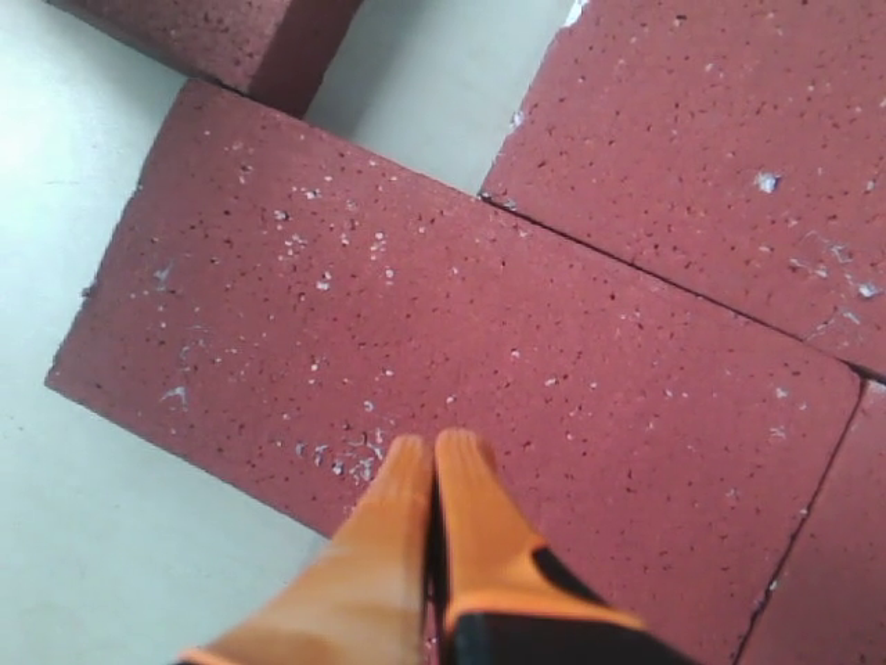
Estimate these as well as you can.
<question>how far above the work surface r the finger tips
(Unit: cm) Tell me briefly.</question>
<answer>The tool tip's height over the work surface is 14.4 cm.</answer>
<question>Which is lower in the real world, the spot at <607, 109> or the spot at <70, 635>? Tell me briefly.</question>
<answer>Of the spot at <607, 109> and the spot at <70, 635>, the spot at <70, 635> is lower.</answer>
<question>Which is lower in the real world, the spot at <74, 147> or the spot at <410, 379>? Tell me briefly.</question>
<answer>The one that's lower is the spot at <74, 147>.</answer>
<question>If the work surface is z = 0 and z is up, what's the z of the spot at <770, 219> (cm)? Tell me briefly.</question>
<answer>Relative to the work surface, the height of the spot at <770, 219> is 4.5 cm.</answer>
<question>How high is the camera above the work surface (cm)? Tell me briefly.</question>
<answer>The lens's height over the work surface is 26.3 cm.</answer>
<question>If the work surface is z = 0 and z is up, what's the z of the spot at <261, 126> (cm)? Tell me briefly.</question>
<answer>Measured up from the work surface, the spot at <261, 126> is at 4.5 cm.</answer>
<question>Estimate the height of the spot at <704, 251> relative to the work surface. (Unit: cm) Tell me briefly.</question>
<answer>Measured up from the work surface, the spot at <704, 251> is at 4.5 cm.</answer>
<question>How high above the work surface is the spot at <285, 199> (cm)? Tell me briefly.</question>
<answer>The spot at <285, 199> is 4.6 cm above the work surface.</answer>
